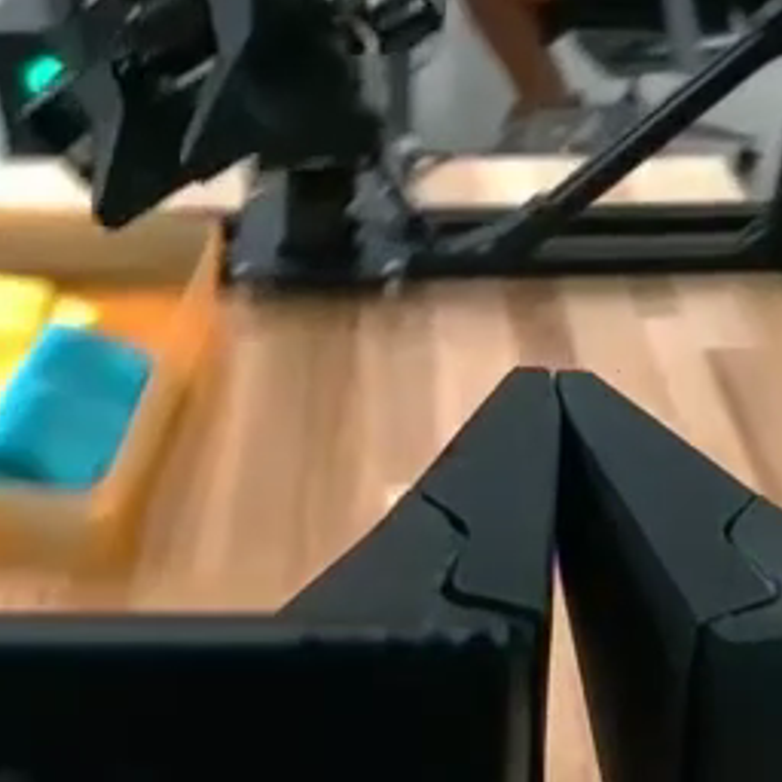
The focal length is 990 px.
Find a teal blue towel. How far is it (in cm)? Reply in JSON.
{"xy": [59, 423], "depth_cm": 53.0}
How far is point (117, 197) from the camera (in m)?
0.423
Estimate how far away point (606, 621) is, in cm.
8.1
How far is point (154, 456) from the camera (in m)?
0.563
